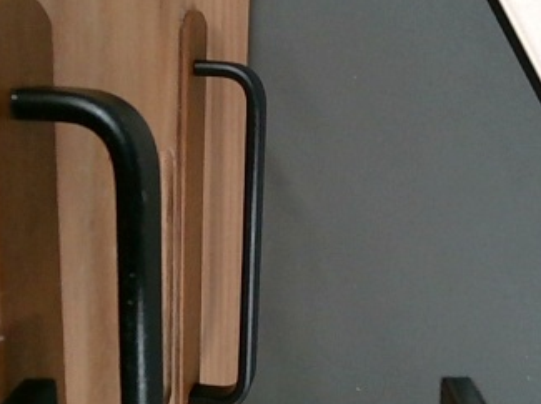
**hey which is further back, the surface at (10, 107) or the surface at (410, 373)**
The surface at (410, 373)

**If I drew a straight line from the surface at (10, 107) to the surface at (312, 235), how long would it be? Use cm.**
30.4 cm

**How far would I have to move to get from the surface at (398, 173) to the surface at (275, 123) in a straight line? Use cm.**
8.6 cm

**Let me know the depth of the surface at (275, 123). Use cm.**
41.9 cm

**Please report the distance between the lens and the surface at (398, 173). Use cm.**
41.2 cm

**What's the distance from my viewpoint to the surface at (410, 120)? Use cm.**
40.2 cm

